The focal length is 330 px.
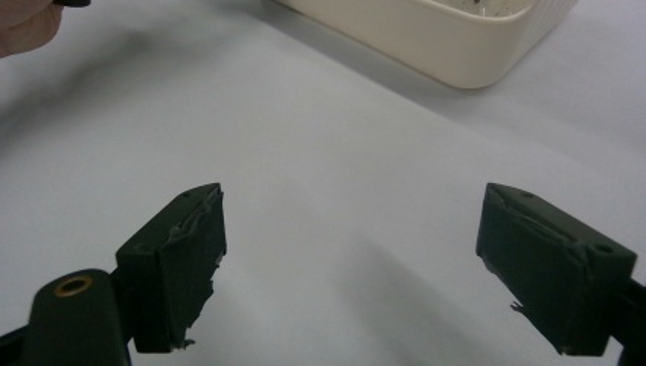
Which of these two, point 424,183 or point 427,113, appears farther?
point 427,113

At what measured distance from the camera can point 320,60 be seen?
0.228 m

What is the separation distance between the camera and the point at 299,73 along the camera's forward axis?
22.2cm

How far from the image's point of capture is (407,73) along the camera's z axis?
0.689 feet

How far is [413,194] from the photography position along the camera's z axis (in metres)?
0.162

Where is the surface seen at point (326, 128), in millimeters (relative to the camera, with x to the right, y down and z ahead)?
(3, -31, 192)

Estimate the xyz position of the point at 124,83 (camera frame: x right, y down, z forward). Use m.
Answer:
(-0.142, -0.071, 0.236)

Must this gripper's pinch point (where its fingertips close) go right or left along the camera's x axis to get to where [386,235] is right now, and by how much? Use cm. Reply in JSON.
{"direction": "right", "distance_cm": 2.0}

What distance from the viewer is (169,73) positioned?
23.7 cm

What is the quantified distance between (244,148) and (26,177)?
0.132m

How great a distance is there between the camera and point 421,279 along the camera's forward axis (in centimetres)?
14.0

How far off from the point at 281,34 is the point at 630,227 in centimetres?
23.6

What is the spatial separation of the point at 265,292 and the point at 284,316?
13 millimetres

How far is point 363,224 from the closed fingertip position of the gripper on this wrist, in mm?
47

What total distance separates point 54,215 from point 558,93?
0.289 metres

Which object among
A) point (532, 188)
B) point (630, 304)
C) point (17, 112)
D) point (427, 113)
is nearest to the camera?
point (630, 304)

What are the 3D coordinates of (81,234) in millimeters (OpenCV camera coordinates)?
(-125, 27, 170)

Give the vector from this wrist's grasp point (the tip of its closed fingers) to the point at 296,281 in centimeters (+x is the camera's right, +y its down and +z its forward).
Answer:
(-2.0, 3.7, 3.3)

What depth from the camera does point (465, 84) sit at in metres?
0.187

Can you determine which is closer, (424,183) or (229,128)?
(424,183)

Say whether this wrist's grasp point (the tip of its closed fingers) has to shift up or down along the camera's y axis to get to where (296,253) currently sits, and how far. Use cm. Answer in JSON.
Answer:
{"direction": "down", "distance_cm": 2.6}

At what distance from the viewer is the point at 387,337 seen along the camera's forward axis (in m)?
0.129

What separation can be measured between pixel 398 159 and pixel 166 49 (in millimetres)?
200

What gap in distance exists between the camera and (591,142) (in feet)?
0.549

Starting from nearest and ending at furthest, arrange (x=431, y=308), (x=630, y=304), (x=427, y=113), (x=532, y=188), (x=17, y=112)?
(x=630, y=304) < (x=431, y=308) < (x=532, y=188) < (x=427, y=113) < (x=17, y=112)

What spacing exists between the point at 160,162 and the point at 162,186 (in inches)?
0.71

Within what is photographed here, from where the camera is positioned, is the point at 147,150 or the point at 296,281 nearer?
the point at 296,281
